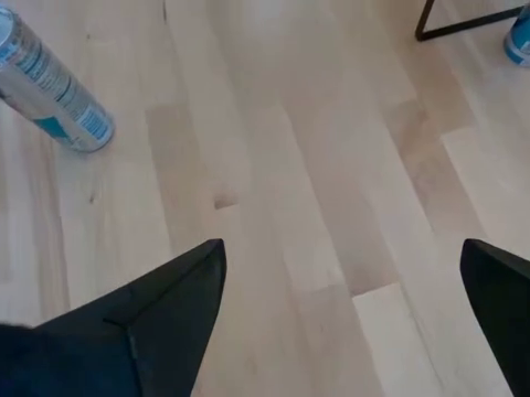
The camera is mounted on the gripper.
How distant is the can @ [11, 64] from the gripper fingertips (centimeters)? 28.2
